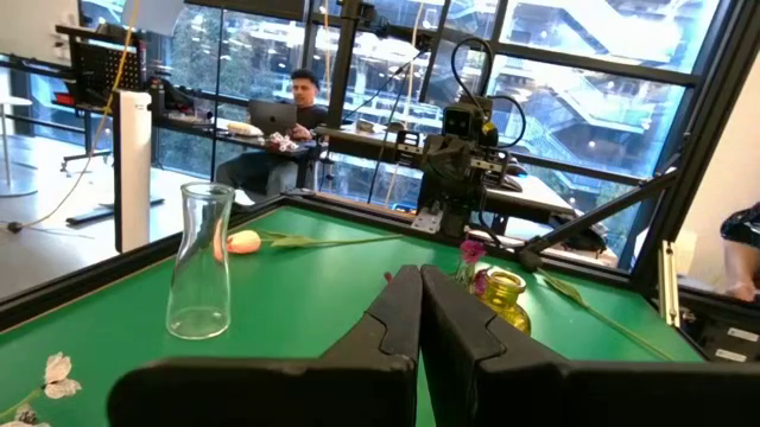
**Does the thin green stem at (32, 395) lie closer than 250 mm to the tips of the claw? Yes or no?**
no

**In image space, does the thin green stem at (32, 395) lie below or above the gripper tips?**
below

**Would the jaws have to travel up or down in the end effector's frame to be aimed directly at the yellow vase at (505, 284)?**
down

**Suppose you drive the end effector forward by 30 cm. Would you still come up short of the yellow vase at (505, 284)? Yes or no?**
no

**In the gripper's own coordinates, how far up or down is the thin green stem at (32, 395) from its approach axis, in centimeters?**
down by 16.0 cm

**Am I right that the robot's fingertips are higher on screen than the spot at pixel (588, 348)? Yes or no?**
yes

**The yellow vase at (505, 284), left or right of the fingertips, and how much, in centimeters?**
right by 9.1 cm

